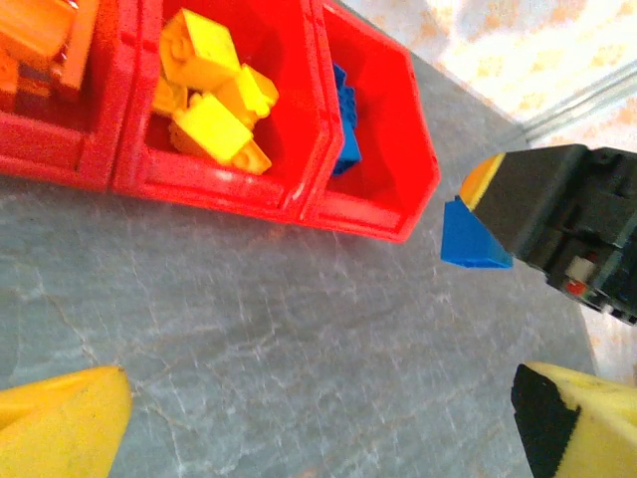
Input: Gripper-to-red tray @ (273, 32) alignment offset, please.
Output: 1.5 inches left, 3.4 inches up
Input: How far are the pincers' tips from the yellow cube @ (197, 54)?
Output: ~8.5 inches
Input: How far should I advance the hand so its fingertips are level with the red tray @ (273, 32)?
Output: ~11.3 inches
